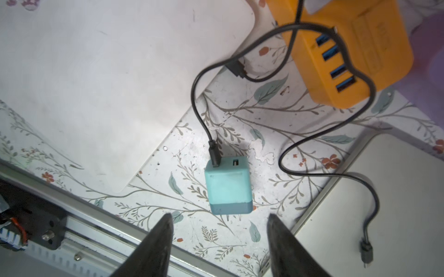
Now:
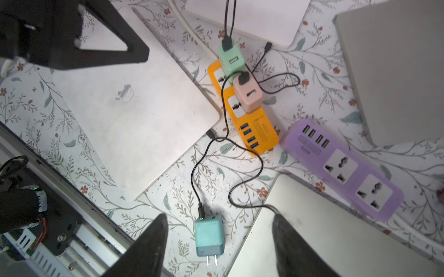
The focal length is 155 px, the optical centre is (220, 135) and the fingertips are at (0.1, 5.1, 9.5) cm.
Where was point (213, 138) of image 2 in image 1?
[242, 74]
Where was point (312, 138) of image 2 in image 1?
out of view
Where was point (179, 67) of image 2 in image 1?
out of view
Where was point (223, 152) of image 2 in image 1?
[261, 100]
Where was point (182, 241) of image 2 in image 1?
[206, 227]
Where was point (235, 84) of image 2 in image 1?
out of view
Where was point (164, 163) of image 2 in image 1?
[156, 133]
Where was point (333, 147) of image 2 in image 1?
out of view
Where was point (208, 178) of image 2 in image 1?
[235, 148]
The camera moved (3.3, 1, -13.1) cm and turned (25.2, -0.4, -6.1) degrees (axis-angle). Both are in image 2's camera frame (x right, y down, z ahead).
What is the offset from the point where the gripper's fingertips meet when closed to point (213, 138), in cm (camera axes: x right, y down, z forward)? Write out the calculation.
In image 1: (242, 74)
Lens distortion: small
Without the rotation = (242, 74) rotated by (-25.2, 0.4, 6.1) degrees = (244, 147)
Parallax in x = 244 − 213 = 31 px
Pixels from centre = 244 − 220 = 24 px
Depth = (focal length × move right − pixels from centre × move ahead) ÷ parallax = (155 × 3.3 − 24 × (-13.1)) ÷ 31 = (511.5 − (-314.4)) ÷ 31 = 825.9 ÷ 31 = 26.6 cm
Right of the camera ≈ -1.0 cm
Down from the camera ≈ 0.5 cm
From the fingertips = (right, down, depth) − fingertips = (-1.0, 0.5, 26.6) − (0.1, 5.1, 9.5) = (-1.1, -4.6, 17.1) cm
If I closed now, would that point be between the fingertips? no
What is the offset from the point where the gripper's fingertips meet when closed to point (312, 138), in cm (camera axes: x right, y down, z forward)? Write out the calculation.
In image 1: out of view, so can't triangulate
Depth by eye ≈ 22.6 cm
Right of the camera = (x − centre x) × depth ÷ focal length = (312 − 220) × 22.6 ÷ 155 = 13.4 cm
Down from the camera = (y − centre y) × depth ÷ focal length = (138 − 135) × 22.6 ÷ 155 = 0.4 cm
From the fingertips = (right, down, depth) − fingertips = (13.4, 0.4, 22.6) − (0.1, 5.1, 9.5) = (13.3, -4.7, 13.1) cm
If I closed now, would that point be between the fingertips? no
